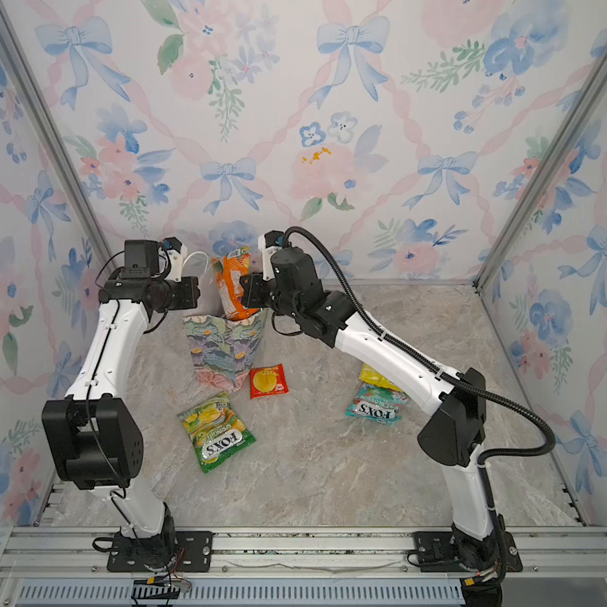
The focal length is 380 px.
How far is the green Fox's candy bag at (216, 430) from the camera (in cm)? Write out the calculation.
Physical span ≈ 11.8 cm
Edges: (193, 442), (239, 419)
Apparent span = √((239 − 193)² + (442 − 419)²) = 51 px
Depth = focal length × physical span ÷ apparent span = 380 × 11.8 ÷ 51 = 87.9 cm
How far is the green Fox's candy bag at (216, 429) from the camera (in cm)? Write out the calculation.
Physical span ≈ 16.3 cm
Edges: (201, 399), (232, 459)
Apparent span = √((232 − 201)² + (459 − 399)²) = 68 px
Depth = focal length × physical span ÷ apparent span = 380 × 16.3 ÷ 68 = 91.1 cm
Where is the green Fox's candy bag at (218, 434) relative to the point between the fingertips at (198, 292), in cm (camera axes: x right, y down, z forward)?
4.4, 33.0, 1.0
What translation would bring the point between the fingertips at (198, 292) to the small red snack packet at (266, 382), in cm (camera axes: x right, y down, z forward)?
15.3, 22.5, 11.6
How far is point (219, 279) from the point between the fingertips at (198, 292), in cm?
6.1
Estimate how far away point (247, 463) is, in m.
0.869
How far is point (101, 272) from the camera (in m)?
0.676
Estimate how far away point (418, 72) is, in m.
0.818
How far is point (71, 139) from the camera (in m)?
0.910
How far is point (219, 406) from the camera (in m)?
0.920
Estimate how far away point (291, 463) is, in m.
0.869
